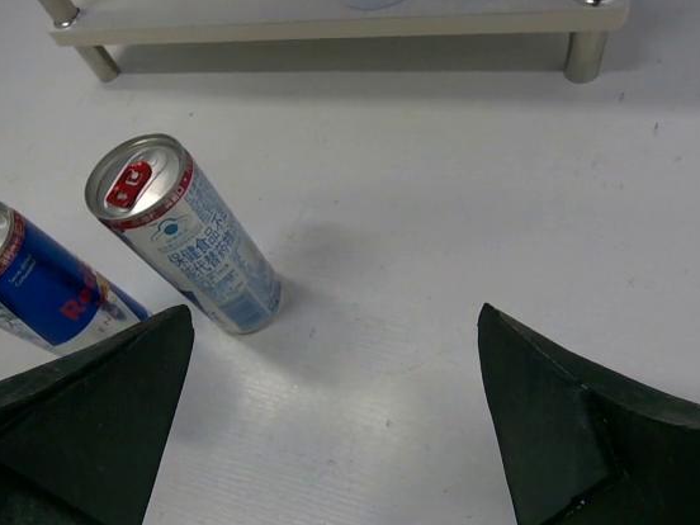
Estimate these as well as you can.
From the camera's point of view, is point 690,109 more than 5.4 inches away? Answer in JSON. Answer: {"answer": true}
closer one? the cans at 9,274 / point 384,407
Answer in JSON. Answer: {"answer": "cans at 9,274"}
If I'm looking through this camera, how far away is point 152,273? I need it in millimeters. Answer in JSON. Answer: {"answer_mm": 374}
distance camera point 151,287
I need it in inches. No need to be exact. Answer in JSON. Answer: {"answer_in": 14}
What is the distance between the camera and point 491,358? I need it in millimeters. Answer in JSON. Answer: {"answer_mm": 134}
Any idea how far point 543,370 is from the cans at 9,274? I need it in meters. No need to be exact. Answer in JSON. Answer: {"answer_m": 0.24}
